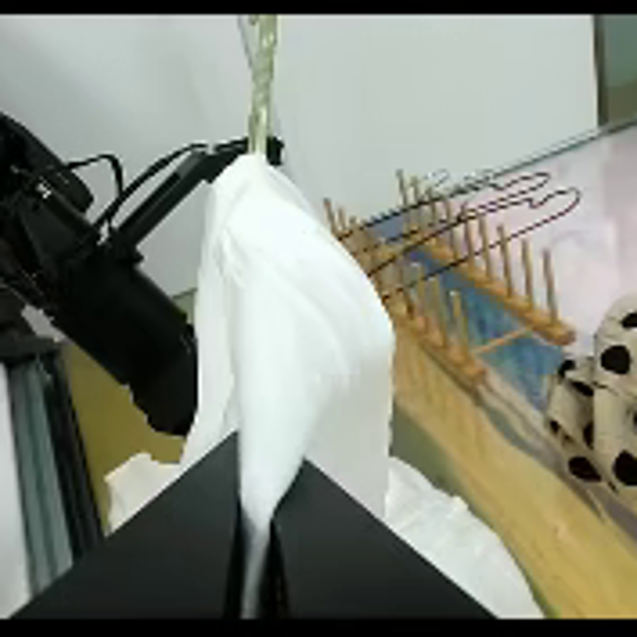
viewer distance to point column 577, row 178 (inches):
47.5
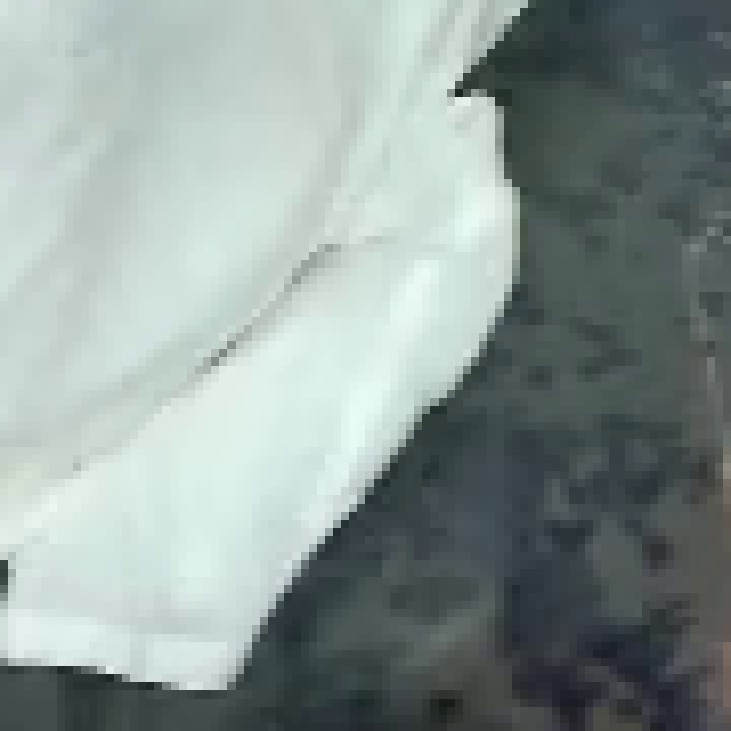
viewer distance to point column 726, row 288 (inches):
22.5
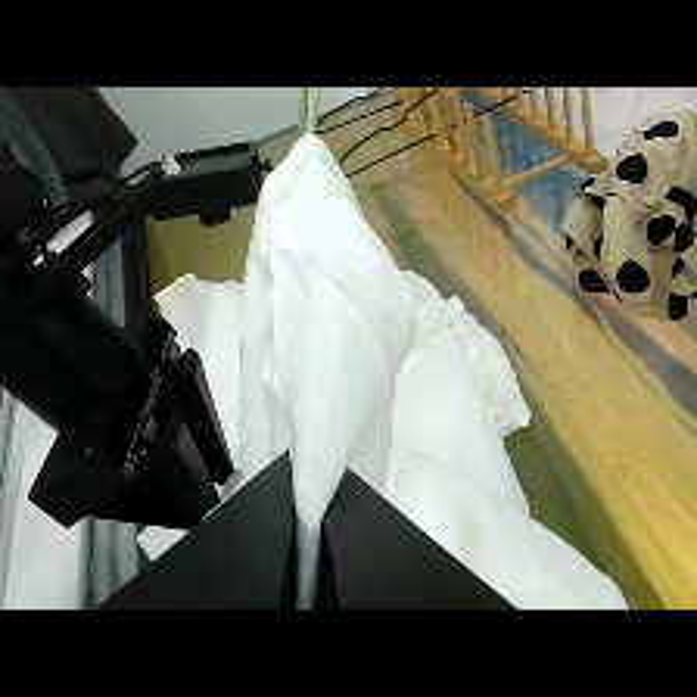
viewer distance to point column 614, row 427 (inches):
20.2
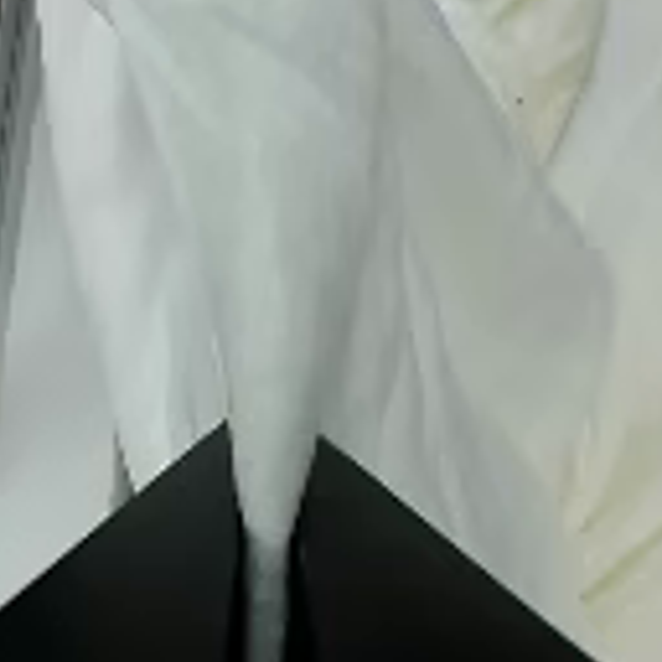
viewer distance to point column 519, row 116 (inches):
15.7
